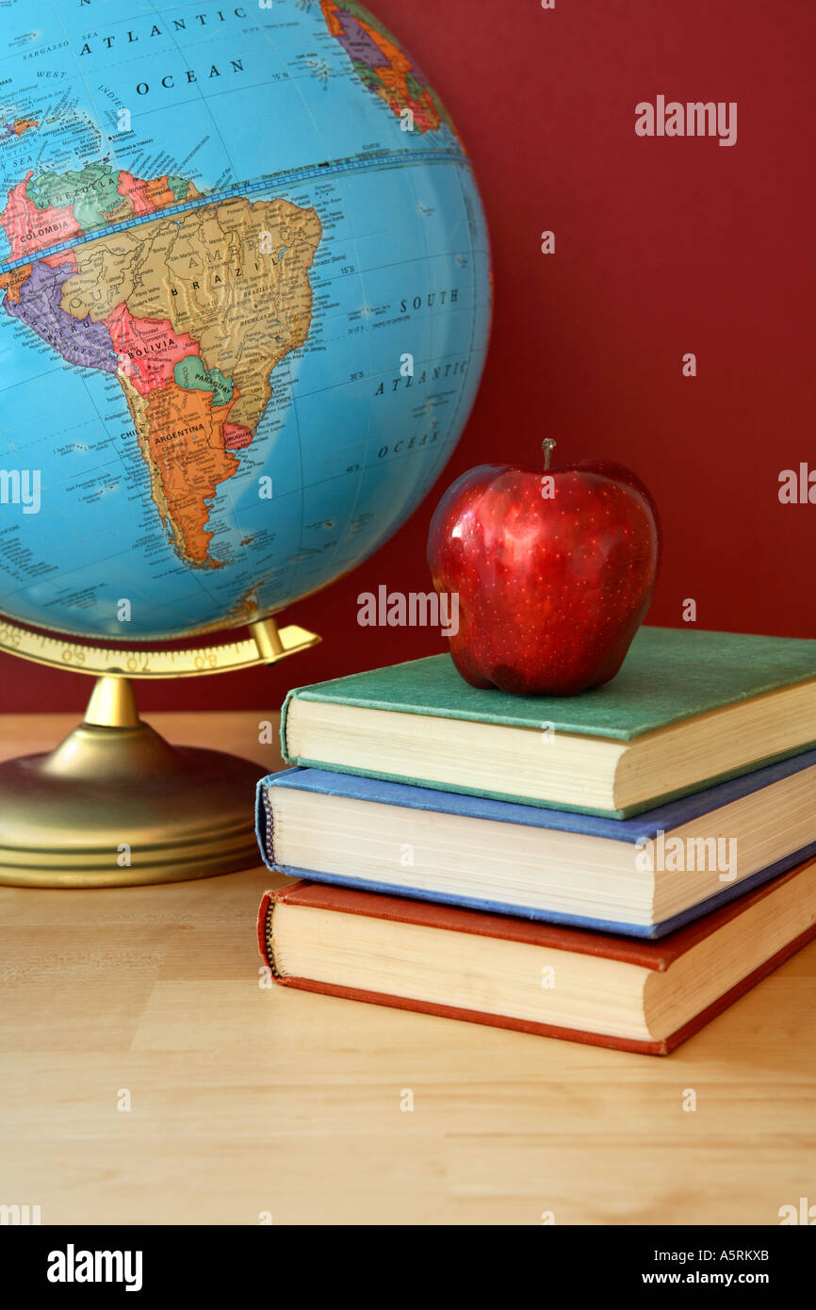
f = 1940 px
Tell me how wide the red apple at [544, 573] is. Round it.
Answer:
3 in
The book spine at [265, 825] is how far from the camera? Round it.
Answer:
27 in
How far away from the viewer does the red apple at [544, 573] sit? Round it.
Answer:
26 in
